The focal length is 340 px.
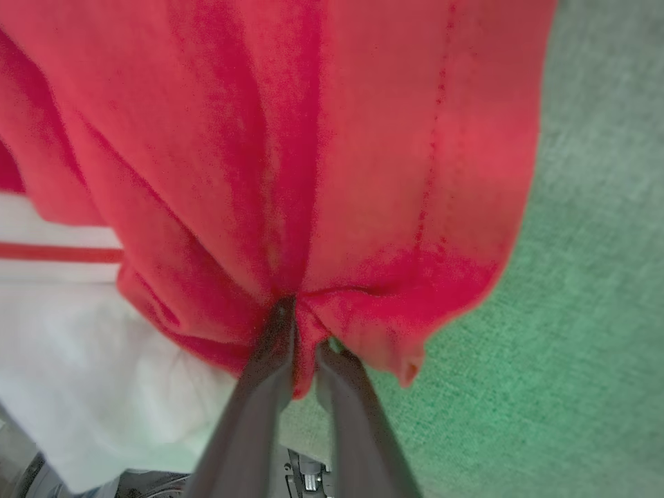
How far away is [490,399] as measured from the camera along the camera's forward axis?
0.097 m

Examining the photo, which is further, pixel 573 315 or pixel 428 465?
pixel 428 465

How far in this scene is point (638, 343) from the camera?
8.2cm

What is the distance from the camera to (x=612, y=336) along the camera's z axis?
8.4cm

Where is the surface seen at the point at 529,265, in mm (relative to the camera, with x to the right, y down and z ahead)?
(46, 4, 83)

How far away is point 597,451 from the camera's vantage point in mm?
93

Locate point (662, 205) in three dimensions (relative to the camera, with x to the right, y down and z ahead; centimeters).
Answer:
(6.9, -0.9, 7.4)

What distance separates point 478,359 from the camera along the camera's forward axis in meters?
0.094

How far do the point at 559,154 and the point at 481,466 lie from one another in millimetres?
93

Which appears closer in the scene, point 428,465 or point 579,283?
point 579,283

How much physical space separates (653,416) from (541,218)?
0.061 meters

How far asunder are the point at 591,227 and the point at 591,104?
2.5cm

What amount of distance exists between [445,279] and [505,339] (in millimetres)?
27

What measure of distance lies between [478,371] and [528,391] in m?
0.014

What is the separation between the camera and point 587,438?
0.093m

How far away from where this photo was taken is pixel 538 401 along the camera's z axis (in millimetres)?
94

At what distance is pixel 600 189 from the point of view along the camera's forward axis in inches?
2.99

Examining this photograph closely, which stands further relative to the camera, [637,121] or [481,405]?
[481,405]

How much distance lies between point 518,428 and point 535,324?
3.4cm

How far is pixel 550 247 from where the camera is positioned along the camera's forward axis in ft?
0.268

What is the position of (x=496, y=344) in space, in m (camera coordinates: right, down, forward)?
(0.043, 0.025, 0.092)
